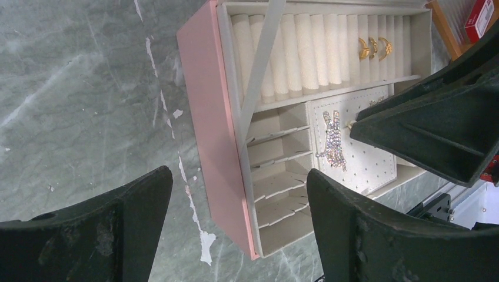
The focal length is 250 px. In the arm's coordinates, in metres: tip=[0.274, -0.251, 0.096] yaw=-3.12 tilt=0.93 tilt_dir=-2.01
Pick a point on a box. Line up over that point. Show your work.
Box: at (279, 157)
Where the gripper would land: (225, 167)
Offset right in the image ~ 0.048 m
Offset up in the image ~ 0.002 m
Image right, in the arm's axes = (cos(yaw), sin(yaw)) = (cos(-3.12), sin(-3.12)) = (-1.000, -0.022)
Image up, in the arm's axes = (-sin(yaw), cos(yaw)) = (0.022, -1.000)
Move = offset right * image right + offset up * image up = 0.048 * (-1.000, -0.022) + 0.002 * (0.022, -1.000) = (-0.048, -0.003) m
New position = tip + move = (0.274, -0.251) + (-0.048, -0.003) = (0.226, -0.254) m
Distance to move = sqrt((-0.048)**2 + (-0.003)**2) = 0.048 m
Already lined up (within 0.02 m)? 0.048 >= 0.02, so no
